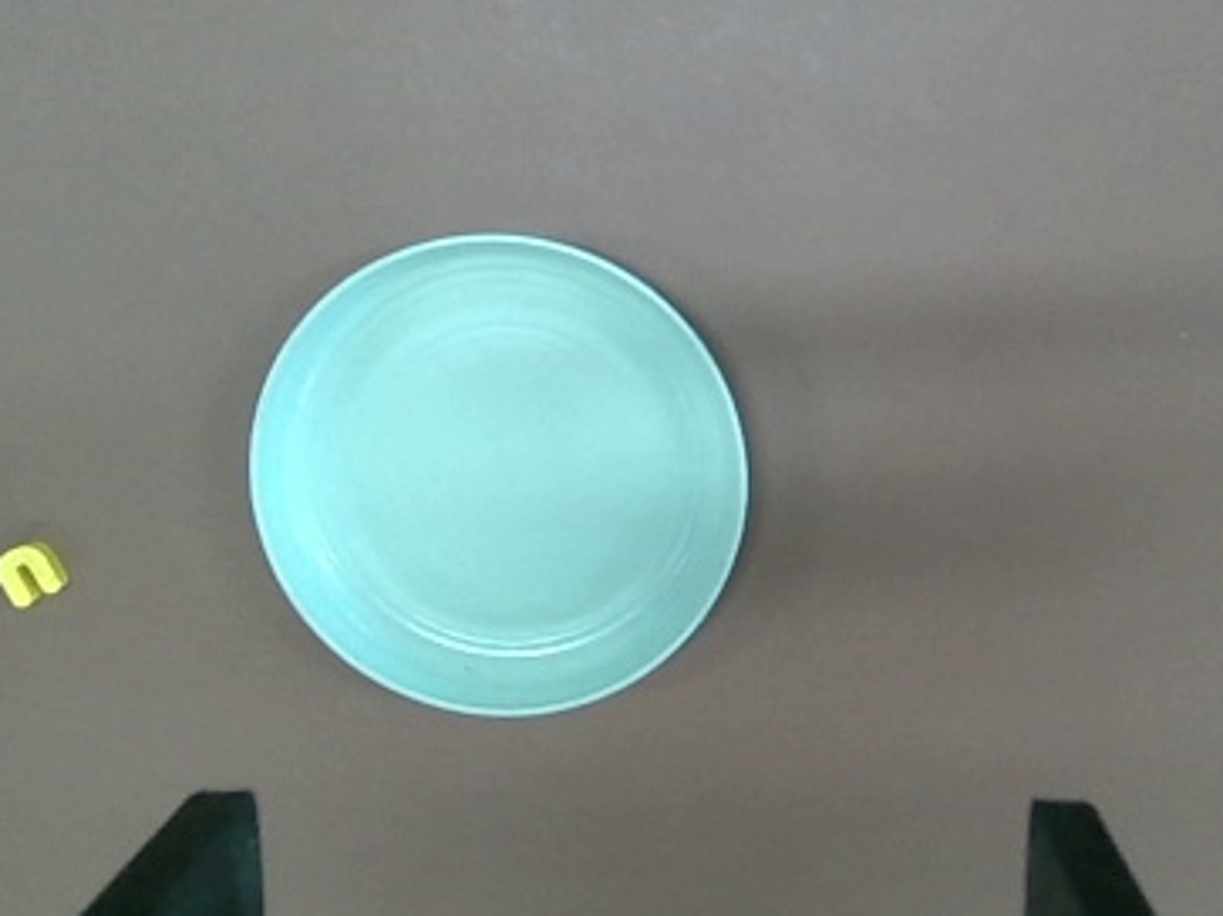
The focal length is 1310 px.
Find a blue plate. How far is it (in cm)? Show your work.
Location: (500, 473)
Endpoints: (251, 476), (746, 476)
Apparent span = 746 - 251 = 495 px
Actual span: about 19.8 cm
Depth = focal length * actual span / apparent span = 1310 * 19.8 / 495 = 52.4 cm
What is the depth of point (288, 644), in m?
0.558
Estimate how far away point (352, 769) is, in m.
0.566
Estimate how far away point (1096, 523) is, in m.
0.541
